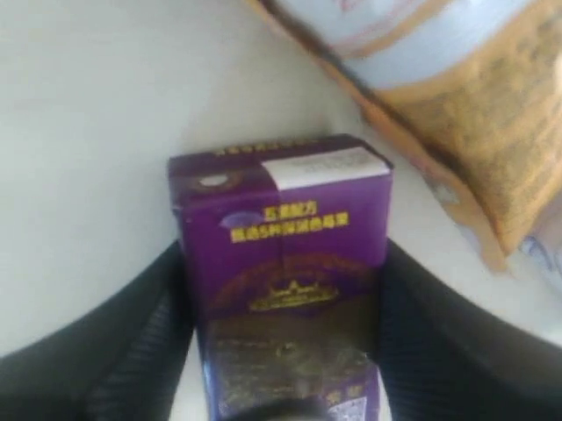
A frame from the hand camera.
Query: the depth at the spot at pixel (40, 127), in inches?
Result: About 4.1 in.
Query: Could you estimate how far the dark purple carton at (282, 254) is from the camera, in inches?
Result: About 3.8 in.
Query: Give me the range from the camera to the orange-brown foil bag at (474, 114). Measure in inches.
Result: About 3.2 in.
Query: Please tell me the depth of the spot at pixel (313, 288) as seen from the camera. Measure in inches.
Result: About 4.0 in.
Query: The spot at pixel (527, 338) further away than the spot at pixel (264, 294)? (yes/no)
Result: No.
Query: What distance separates the spot at pixel (370, 343) from the camera, in inches?
Result: About 4.5 in.
Query: How far does the camera sit from the spot at pixel (29, 341), in inches?
Result: About 4.8 in.
